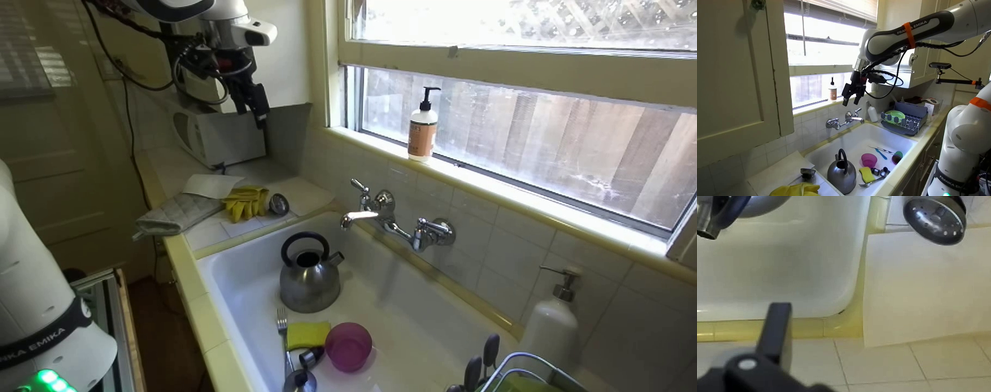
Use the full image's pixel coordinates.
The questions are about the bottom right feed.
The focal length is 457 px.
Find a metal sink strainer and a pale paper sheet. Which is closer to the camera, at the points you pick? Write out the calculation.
Metal sink strainer: at (935, 216), depth ≈ 54.9 cm
Pale paper sheet: at (955, 287), depth ≈ 65.4 cm
Depths: 54.9 < 65.4
Answer: metal sink strainer
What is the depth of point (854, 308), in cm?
65.7
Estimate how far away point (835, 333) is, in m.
0.67
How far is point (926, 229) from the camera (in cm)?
57.0
